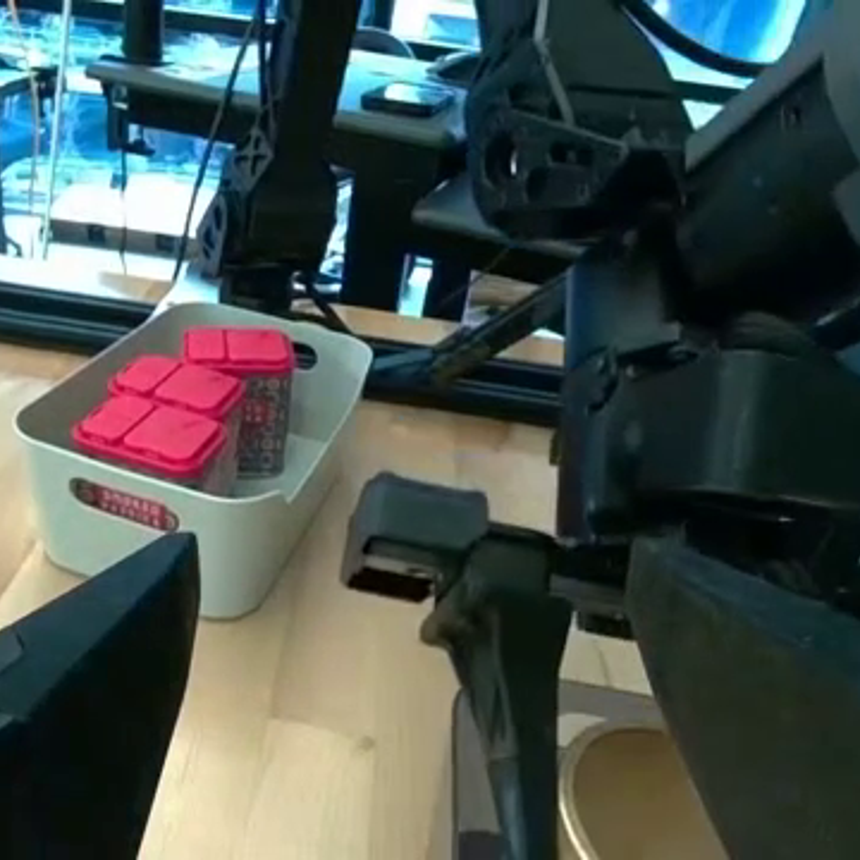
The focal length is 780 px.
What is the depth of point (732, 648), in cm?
8.2
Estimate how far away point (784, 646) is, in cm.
7.3
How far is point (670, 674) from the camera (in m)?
0.095
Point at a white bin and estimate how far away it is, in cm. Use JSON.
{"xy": [247, 526], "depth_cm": 34.8}
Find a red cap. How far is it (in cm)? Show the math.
Pixel: (240, 349)
Edge pixels: (185, 351), (292, 351)
Span in pixels = 292 − 185 = 107 px
Physical span ≈ 6.2 cm
Distance from the camera = focal length × physical span / span in pixels = 780 × 6.2 / 107 = 45.2 cm
